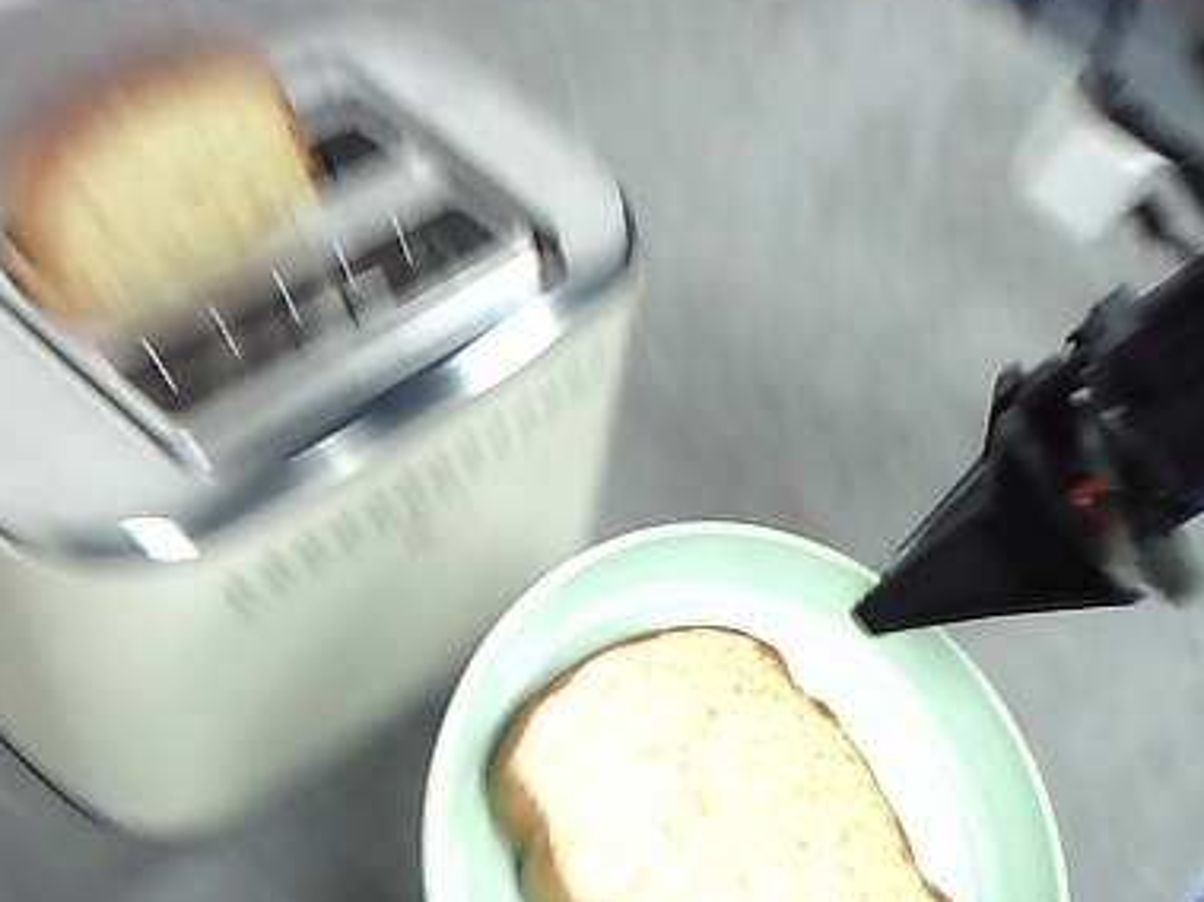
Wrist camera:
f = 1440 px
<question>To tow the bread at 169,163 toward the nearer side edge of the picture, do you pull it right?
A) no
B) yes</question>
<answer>A</answer>
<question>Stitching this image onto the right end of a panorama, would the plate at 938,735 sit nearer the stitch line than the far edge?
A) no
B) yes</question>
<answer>A</answer>
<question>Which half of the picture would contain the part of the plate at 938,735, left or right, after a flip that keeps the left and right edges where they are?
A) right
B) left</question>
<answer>A</answer>
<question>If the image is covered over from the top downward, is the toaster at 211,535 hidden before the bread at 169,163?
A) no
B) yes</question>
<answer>A</answer>
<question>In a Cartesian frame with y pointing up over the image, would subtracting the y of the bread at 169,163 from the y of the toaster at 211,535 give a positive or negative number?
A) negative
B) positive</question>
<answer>A</answer>
